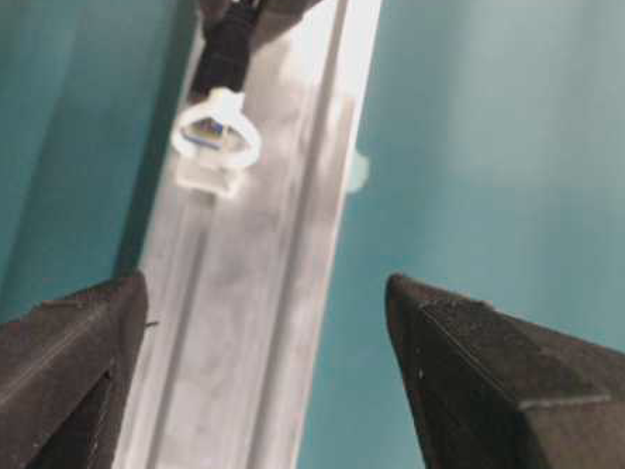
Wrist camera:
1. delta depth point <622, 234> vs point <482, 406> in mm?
approximately 241 mm
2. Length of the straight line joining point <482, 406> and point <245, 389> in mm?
approximately 185 mm
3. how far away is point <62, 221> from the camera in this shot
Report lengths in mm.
approximately 302 mm
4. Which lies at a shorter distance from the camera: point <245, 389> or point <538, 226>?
point <245, 389>
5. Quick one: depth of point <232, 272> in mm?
approximately 285 mm
